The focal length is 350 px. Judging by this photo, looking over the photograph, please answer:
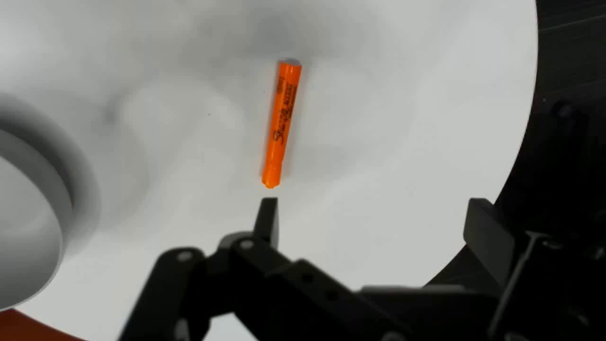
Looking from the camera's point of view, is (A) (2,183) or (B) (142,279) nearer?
(A) (2,183)

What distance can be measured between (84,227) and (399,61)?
33.9cm

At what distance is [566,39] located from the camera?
1.145 meters

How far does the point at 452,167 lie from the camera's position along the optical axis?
0.368m

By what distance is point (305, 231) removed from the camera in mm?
382

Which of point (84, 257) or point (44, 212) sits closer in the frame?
point (44, 212)

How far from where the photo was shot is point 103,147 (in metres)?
0.306

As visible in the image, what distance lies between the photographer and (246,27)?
0.908 ft

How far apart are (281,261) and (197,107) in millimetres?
229

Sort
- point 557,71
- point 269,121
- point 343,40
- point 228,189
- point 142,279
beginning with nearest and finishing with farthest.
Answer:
point 343,40 → point 269,121 → point 228,189 → point 142,279 → point 557,71

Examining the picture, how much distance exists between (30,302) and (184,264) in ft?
1.311

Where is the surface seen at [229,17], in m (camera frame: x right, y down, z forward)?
(-0.059, -0.121, 0.271)

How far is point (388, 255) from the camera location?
1.365 ft

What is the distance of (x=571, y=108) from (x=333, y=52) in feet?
4.451

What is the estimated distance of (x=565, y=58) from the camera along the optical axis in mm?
1177

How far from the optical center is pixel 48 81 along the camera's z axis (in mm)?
276

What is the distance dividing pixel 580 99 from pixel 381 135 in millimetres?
1314

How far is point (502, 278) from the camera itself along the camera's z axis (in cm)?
13.0

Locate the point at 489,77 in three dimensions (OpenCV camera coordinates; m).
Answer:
(0.173, -0.088, 0.325)

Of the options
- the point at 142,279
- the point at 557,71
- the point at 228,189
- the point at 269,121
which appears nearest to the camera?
the point at 269,121

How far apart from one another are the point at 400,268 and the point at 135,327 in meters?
0.389

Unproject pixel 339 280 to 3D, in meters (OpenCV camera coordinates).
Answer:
(0.042, 0.132, 0.424)

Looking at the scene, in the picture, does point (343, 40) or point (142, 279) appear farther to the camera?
point (142, 279)
